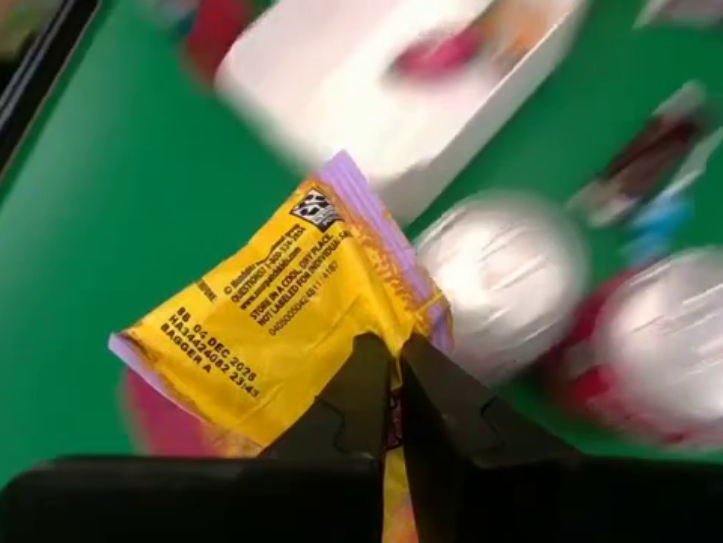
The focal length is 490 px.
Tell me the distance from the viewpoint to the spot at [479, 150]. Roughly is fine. About 0.31 meters
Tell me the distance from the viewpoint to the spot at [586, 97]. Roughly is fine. About 0.33 meters
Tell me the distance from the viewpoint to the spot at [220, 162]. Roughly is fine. About 0.36 meters
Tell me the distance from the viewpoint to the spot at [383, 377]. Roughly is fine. About 0.08 meters
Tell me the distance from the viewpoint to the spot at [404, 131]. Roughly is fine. About 0.33 meters
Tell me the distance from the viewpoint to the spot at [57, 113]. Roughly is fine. About 0.41 meters
